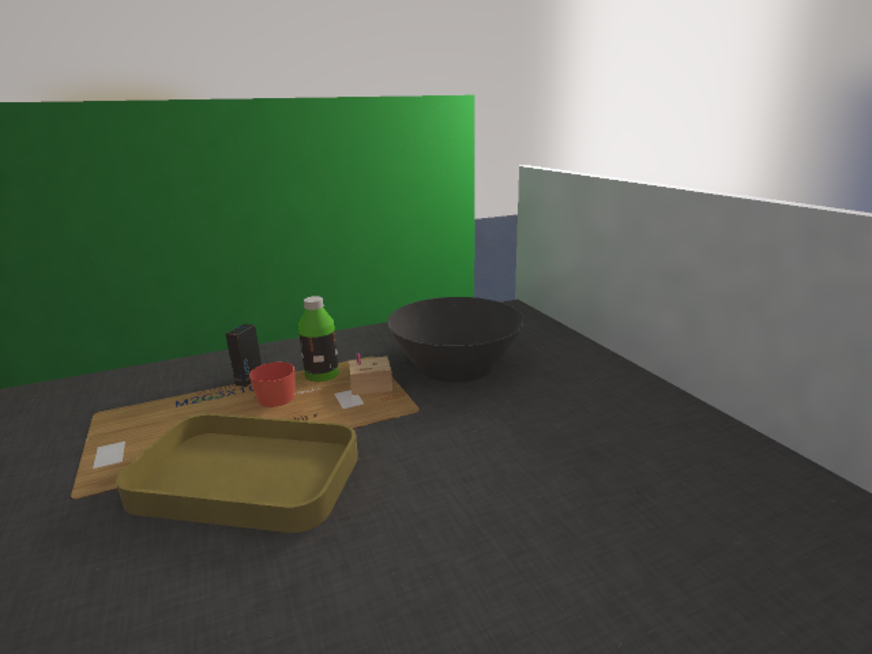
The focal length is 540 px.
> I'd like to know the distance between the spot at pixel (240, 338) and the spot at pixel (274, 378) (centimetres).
8 cm.
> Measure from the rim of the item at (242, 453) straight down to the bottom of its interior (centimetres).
3 cm.
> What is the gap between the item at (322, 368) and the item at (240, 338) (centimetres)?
7 cm.
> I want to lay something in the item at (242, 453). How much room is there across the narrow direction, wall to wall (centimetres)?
16 cm.
